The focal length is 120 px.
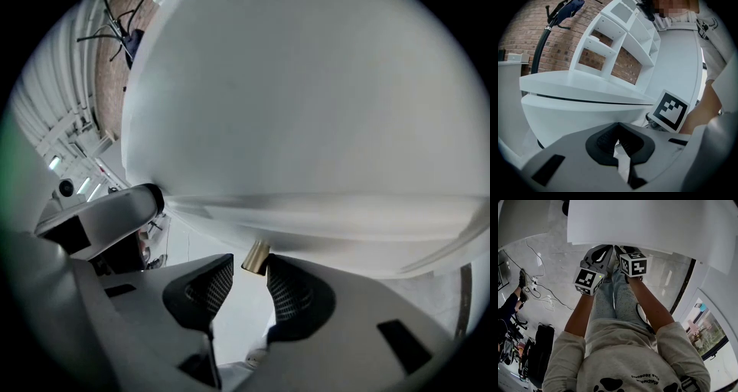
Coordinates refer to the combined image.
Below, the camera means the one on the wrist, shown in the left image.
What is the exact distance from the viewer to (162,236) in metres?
1.355

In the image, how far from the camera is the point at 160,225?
1.570 m

